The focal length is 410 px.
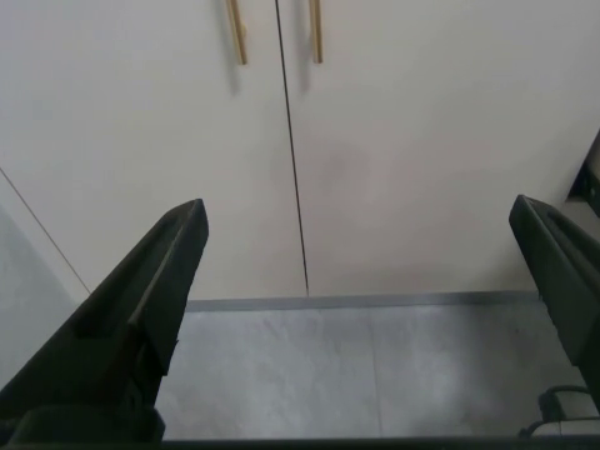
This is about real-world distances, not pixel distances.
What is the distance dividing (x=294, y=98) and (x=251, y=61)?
0.059m

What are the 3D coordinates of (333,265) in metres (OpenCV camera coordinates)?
(0.054, 0.066, 0.657)

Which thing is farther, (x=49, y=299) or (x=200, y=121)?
(x=49, y=299)

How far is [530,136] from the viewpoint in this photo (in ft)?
1.605

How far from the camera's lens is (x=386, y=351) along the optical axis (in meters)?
0.740

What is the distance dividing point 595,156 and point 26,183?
77.3 centimetres

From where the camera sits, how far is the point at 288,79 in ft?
1.466

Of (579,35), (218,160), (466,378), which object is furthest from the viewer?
(466,378)

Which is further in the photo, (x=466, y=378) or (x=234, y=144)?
(x=466, y=378)

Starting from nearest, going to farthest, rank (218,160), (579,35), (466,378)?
(579,35) → (218,160) → (466,378)

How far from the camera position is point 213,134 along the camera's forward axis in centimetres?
49.8

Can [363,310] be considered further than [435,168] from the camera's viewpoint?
Yes

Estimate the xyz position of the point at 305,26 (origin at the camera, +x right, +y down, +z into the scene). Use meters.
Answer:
(0.006, -0.199, 0.410)

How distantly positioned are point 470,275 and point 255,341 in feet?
1.346

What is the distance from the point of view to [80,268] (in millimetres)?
677

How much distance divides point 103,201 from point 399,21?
0.444 meters

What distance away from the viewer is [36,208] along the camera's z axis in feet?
1.938

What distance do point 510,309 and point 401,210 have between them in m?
0.392

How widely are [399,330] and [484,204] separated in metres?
0.314

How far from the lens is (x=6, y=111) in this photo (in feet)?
1.614

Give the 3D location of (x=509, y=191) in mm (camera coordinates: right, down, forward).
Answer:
(295, -47, 551)

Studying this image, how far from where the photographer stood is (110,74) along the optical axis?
45.2 cm

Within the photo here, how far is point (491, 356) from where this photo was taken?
71.9 centimetres
